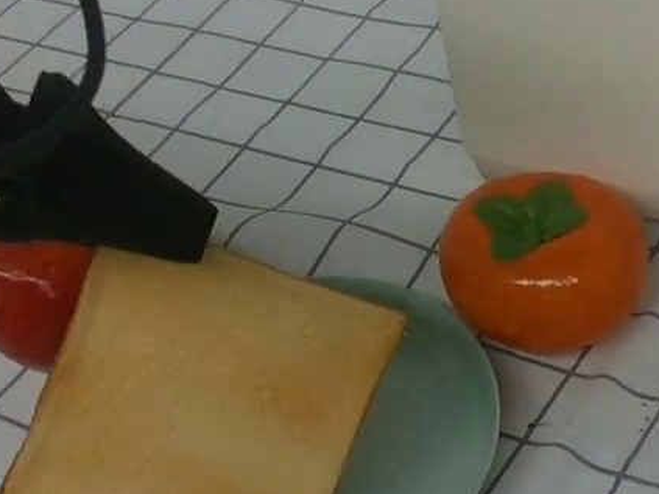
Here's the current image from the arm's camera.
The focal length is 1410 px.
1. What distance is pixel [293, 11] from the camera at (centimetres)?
roughly 85.6 centimeters
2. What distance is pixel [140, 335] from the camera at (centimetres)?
roughly 51.4 centimeters
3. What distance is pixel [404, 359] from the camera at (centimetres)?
roughly 60.4 centimeters
